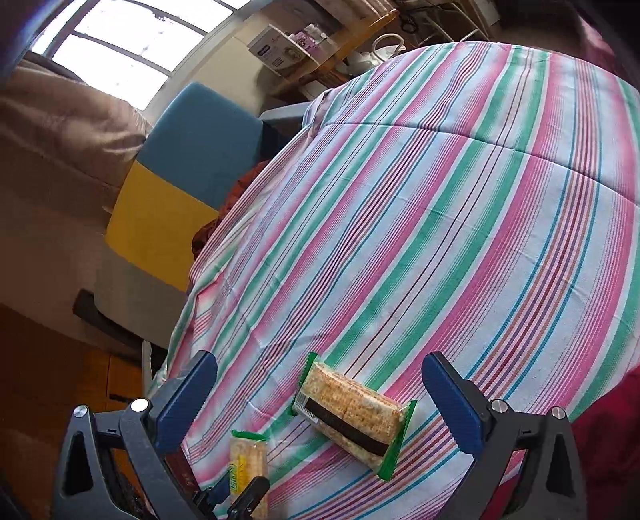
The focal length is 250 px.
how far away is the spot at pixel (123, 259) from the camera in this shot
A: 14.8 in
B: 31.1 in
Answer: B
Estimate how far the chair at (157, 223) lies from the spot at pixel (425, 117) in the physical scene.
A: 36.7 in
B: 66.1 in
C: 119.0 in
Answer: A
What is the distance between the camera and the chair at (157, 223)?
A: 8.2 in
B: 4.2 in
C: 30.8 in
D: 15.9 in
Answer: C
